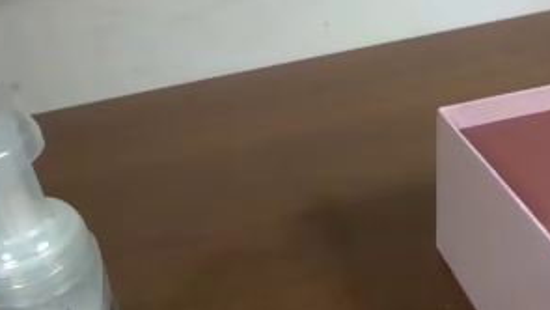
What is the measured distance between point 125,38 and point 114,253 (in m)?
0.276

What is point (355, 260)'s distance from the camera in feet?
1.196

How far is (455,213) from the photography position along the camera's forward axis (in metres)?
0.317

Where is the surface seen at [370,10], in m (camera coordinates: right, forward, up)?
(0.097, 0.629, 0.149)

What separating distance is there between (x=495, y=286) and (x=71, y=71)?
1.554 ft

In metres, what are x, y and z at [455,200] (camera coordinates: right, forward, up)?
(0.091, 0.313, -0.023)

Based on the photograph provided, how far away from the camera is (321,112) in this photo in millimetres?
531

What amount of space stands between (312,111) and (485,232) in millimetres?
274

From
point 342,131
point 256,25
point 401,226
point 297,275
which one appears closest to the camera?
point 297,275

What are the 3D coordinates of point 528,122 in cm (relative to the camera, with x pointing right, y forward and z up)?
(13.2, 32.3, 1.7)

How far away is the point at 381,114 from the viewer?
513mm

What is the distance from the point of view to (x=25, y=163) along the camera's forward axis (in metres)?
0.193

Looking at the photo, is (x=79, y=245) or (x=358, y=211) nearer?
(x=79, y=245)

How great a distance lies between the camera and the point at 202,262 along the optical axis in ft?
1.251

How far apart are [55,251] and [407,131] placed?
339mm

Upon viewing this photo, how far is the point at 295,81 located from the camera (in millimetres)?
597

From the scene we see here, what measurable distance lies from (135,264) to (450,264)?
193 mm

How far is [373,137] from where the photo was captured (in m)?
0.484

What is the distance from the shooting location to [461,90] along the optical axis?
1.749 ft

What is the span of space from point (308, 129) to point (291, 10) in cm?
16.7

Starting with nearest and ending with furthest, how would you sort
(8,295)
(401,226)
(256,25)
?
1. (8,295)
2. (401,226)
3. (256,25)

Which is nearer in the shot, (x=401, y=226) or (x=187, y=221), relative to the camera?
(x=401, y=226)

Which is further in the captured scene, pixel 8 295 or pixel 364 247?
pixel 364 247
